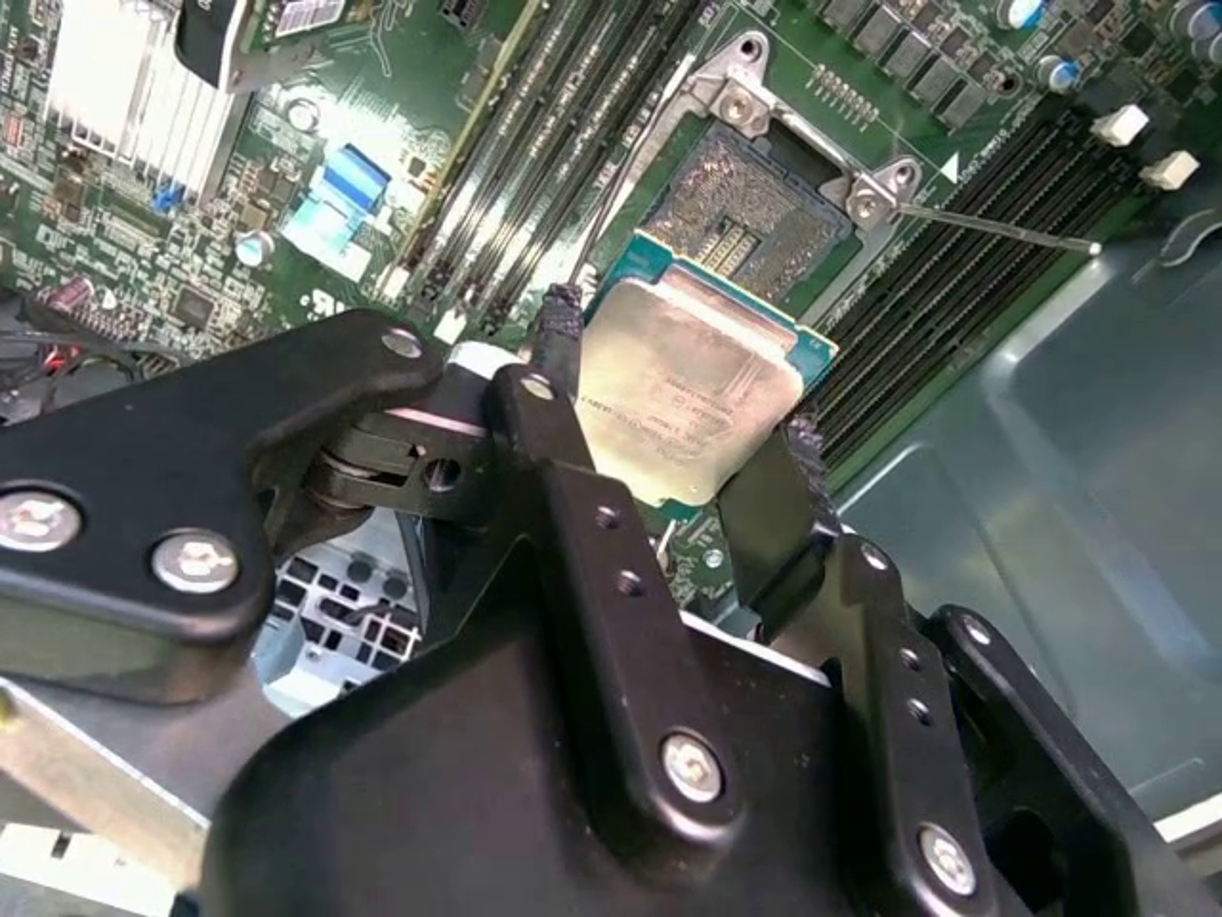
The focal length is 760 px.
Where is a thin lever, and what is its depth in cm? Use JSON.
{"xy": [1003, 230], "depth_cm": 21.6}
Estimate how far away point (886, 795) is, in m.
0.07
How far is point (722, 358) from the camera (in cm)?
13.9
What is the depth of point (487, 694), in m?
0.07
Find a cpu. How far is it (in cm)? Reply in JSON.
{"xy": [697, 392], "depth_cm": 14.3}
